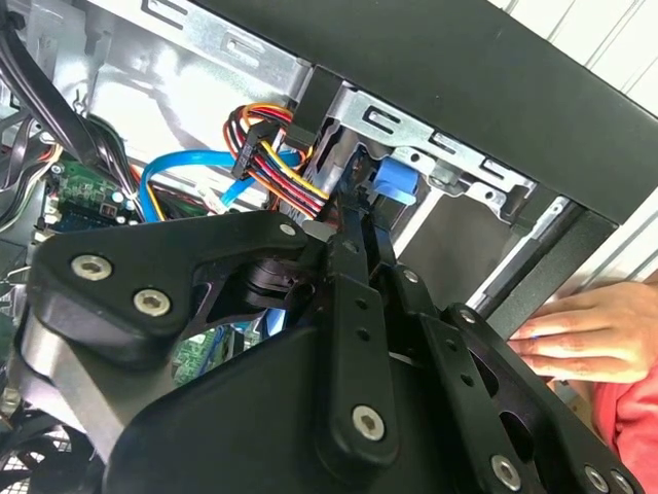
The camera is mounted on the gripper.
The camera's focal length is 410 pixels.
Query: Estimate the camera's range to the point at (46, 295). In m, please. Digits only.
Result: 0.063
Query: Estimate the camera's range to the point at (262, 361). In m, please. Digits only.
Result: 0.074
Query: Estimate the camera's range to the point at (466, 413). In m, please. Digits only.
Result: 0.073
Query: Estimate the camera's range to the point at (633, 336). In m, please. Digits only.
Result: 0.364
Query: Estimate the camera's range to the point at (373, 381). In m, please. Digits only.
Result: 0.071
